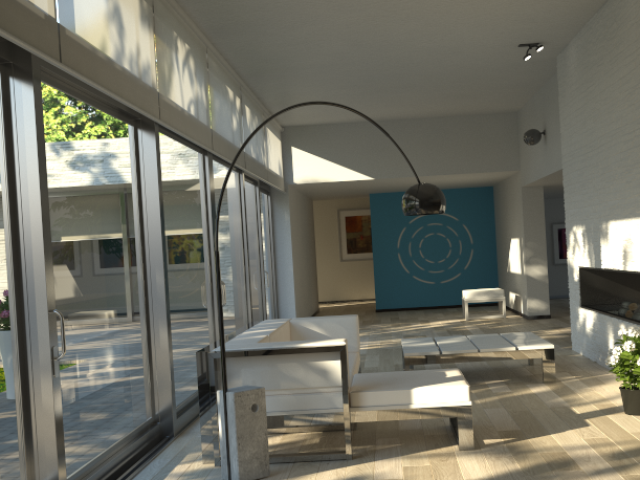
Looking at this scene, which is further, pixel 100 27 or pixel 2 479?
pixel 100 27

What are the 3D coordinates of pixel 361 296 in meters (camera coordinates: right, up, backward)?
(0.95, -1.27, -20.97)

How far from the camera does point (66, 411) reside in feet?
14.9

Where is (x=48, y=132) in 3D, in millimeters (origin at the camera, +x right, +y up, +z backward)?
(-1307, 517, -4561)

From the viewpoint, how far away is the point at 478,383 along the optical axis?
7691mm

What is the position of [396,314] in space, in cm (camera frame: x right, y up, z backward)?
(134, -131, -1619)

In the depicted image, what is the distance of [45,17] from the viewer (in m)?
4.16

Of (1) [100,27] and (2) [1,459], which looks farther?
(1) [100,27]

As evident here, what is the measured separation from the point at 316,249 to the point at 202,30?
44.1ft

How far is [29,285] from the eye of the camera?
4.28 metres

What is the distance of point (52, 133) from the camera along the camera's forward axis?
4616mm

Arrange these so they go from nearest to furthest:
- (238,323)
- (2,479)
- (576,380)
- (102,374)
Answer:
1. (2,479)
2. (102,374)
3. (576,380)
4. (238,323)

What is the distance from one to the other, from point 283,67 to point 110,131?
4.10 meters

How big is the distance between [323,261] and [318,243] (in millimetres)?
414

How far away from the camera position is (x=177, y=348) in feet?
21.6

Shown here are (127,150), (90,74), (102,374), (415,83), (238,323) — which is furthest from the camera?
(415,83)

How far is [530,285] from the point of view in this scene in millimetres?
13532

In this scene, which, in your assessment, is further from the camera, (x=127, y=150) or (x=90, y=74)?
(x=127, y=150)

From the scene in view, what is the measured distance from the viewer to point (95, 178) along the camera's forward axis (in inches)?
207

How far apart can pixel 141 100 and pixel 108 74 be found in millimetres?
684

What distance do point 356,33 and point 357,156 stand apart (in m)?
5.65

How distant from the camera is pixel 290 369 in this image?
5.26 m

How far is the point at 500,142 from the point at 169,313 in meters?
8.45
